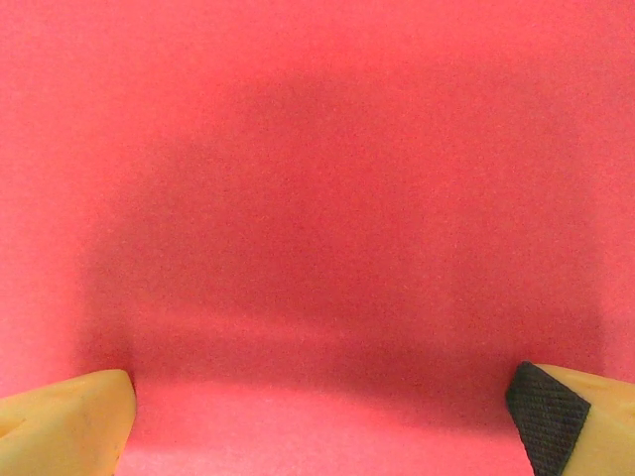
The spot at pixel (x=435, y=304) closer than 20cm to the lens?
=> yes
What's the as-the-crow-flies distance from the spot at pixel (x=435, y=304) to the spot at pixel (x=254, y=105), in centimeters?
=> 6.1cm
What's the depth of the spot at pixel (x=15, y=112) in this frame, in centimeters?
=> 8.7cm
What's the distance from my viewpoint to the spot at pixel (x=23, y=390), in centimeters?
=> 9.4cm
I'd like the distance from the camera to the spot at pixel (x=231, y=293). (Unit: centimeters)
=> 9.1cm
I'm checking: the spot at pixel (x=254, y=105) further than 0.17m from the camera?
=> no
